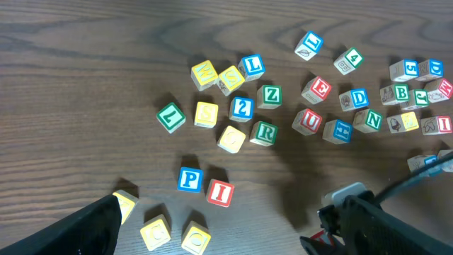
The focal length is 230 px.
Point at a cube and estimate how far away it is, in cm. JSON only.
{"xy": [308, 46], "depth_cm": 37.9}
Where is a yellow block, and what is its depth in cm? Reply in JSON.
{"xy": [154, 232], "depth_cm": 29.1}
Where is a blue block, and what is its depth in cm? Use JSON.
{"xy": [191, 174], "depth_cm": 31.1}
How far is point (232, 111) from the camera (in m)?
0.338
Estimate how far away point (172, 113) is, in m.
0.318
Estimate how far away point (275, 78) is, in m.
0.392
